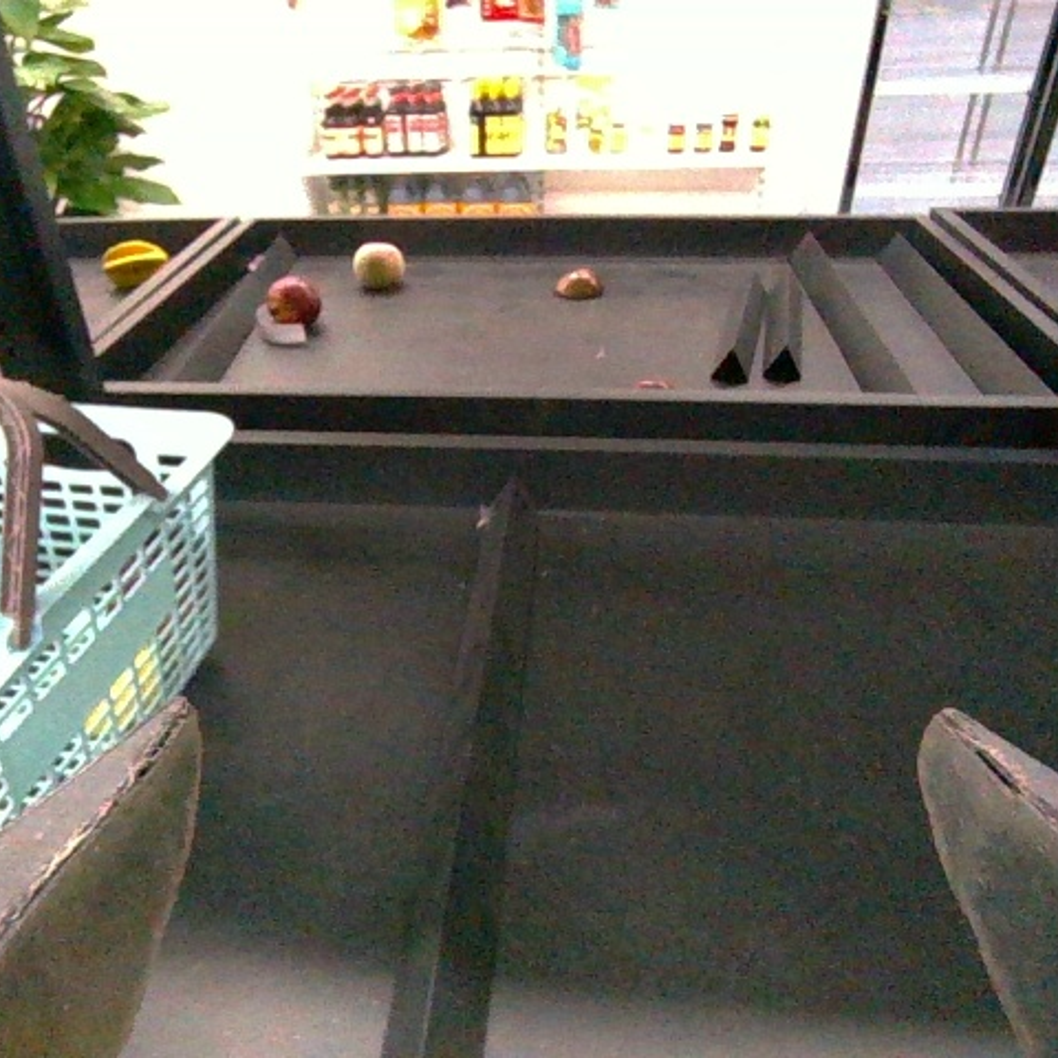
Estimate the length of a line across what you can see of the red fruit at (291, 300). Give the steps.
Physical span ≈ 7.9 cm
Opposite edges: (265, 300), (320, 300)
Span in the image = 320 - 265 = 55 px
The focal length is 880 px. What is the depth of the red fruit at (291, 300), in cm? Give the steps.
Depth = focal length · physical span / span in the image = 880 · 7.9 / 55 = 126.4 cm
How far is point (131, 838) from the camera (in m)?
0.08
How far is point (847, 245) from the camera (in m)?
1.48
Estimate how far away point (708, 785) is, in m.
0.59
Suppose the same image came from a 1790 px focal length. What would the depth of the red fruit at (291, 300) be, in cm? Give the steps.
Depth = focal length · physical span / span in the image = 1790 · 7.9 / 55 = 257.1 cm
